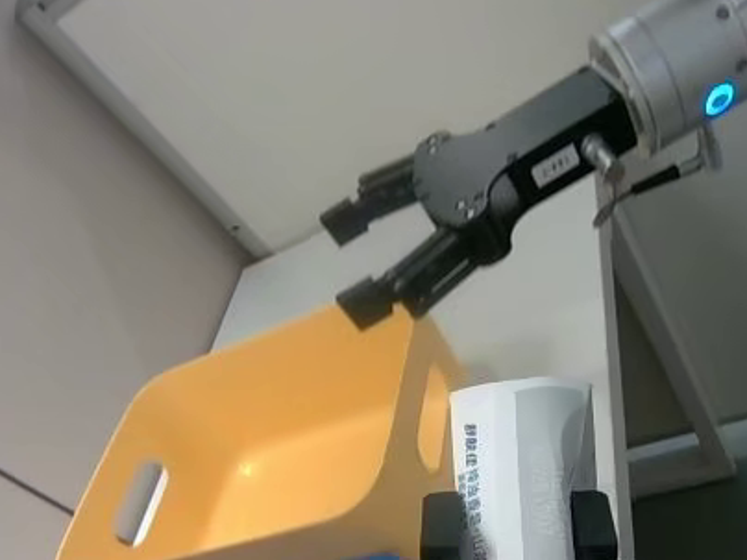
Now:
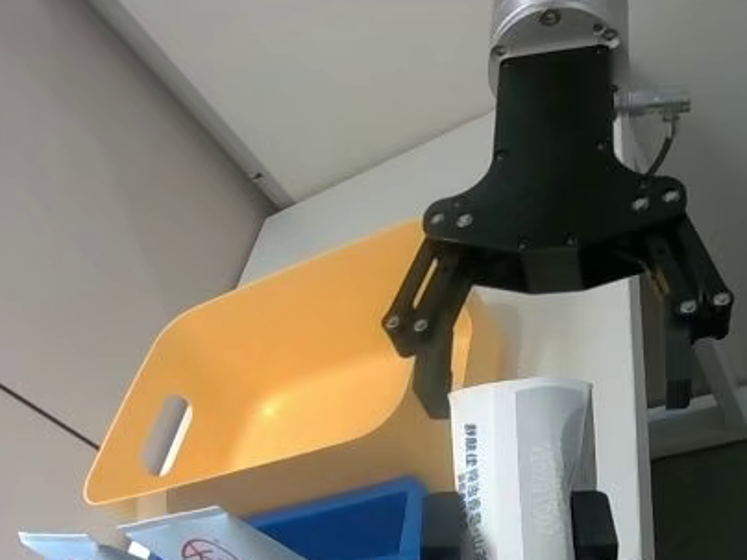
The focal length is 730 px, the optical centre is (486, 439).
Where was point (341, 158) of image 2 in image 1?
[318, 209]
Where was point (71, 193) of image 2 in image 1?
[44, 251]
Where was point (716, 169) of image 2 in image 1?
[692, 215]
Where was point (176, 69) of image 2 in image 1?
[151, 125]
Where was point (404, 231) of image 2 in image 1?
hidden
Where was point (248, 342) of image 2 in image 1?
[224, 405]
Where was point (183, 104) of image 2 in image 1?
[159, 158]
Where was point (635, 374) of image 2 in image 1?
[615, 436]
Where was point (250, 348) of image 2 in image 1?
[226, 411]
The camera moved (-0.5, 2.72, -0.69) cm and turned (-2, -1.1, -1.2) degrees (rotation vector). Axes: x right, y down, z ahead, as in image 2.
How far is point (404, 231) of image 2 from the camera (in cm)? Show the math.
Same point in image 1: hidden, so can't triangulate
Estimated depth ≈ 50.6 cm
